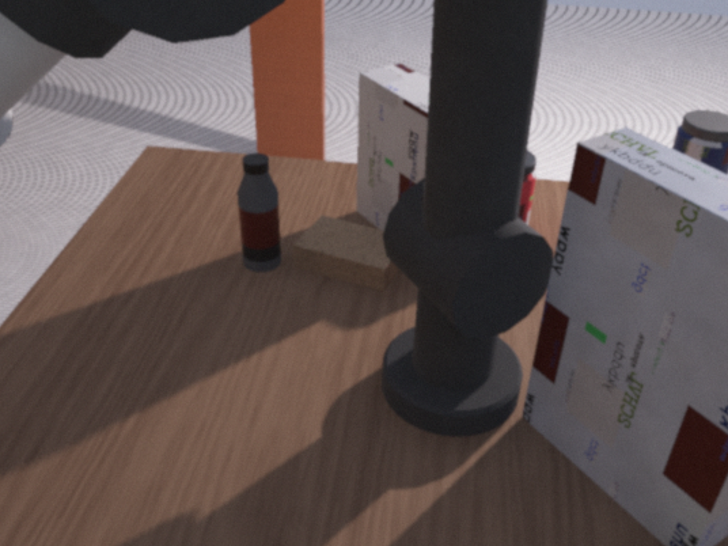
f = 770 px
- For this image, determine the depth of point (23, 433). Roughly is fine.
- 720 millimeters
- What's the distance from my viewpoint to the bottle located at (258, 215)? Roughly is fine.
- 892 millimeters
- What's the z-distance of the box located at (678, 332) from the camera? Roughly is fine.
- 554 millimeters
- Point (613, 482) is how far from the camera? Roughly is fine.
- 665 millimeters
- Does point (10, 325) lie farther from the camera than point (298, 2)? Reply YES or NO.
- NO
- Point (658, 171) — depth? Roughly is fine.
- 545 millimeters
